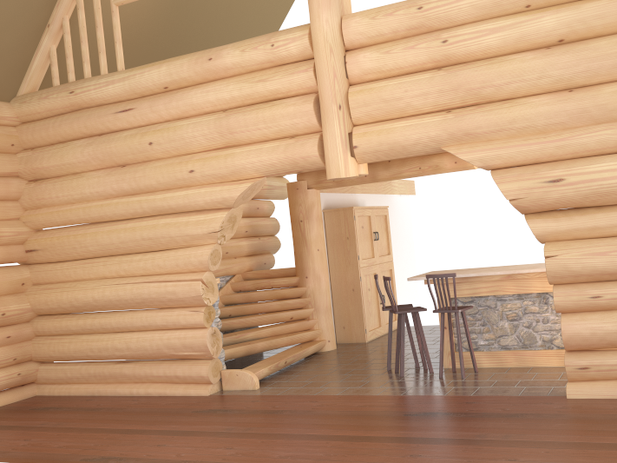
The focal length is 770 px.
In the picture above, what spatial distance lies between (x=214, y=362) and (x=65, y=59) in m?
5.33

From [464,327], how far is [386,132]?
279 cm

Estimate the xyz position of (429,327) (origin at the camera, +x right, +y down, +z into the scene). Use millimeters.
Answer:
(2298, 1840, 14716)

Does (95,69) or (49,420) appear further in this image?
(95,69)

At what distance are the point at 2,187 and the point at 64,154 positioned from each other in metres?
1.04

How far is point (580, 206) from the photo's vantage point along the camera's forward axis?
8.12 metres

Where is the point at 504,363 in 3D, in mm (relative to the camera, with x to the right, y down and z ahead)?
(2551, 1719, 10063)

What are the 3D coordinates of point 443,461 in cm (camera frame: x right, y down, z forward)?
(110, 188, 626)

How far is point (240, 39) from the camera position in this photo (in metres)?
15.3

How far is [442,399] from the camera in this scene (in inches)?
337

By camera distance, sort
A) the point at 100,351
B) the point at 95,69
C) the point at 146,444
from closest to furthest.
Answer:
the point at 146,444
the point at 100,351
the point at 95,69

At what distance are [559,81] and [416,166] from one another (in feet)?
13.8

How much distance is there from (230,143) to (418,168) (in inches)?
141

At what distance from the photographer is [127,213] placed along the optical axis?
1060 cm

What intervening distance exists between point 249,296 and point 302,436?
18.3ft

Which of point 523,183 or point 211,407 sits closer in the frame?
point 523,183

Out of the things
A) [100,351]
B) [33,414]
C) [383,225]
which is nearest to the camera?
[33,414]

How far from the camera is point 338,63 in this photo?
910 cm

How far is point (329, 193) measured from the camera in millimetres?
14173

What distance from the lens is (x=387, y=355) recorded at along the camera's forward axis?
10.9 meters

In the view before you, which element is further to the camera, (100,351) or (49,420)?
(100,351)

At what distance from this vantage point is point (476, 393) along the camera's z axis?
28.5 feet

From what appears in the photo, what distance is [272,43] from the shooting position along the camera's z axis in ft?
31.2
